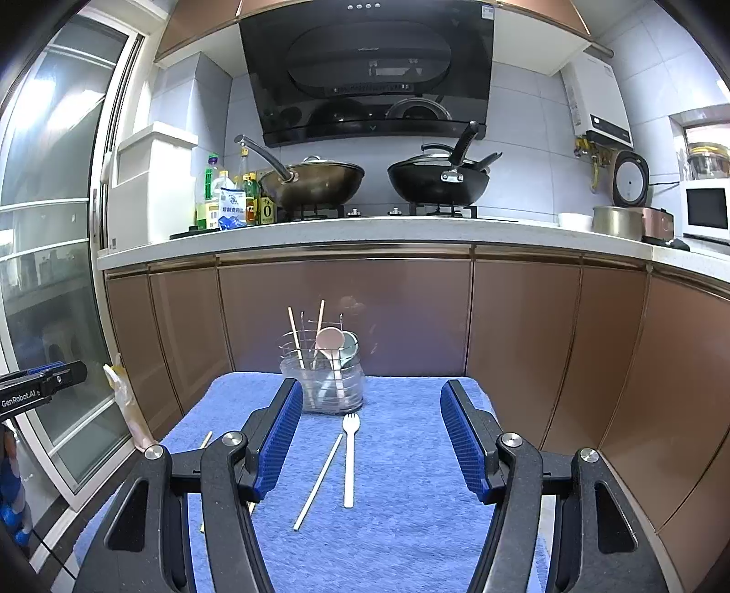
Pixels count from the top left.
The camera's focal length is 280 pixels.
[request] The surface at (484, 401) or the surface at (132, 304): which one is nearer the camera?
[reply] The surface at (484, 401), it seems.
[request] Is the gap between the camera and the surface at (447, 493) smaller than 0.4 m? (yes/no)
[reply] Yes.
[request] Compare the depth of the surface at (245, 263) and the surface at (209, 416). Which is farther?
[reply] The surface at (245, 263), I'd say.
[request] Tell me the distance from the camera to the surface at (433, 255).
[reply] It's roughly 0.536 m from the lens.
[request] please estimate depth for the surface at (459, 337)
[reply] Estimated at 0.582 m.
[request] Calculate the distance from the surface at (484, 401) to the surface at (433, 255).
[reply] My estimate is 0.301 m.
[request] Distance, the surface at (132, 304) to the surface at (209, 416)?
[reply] I get 0.488 m.
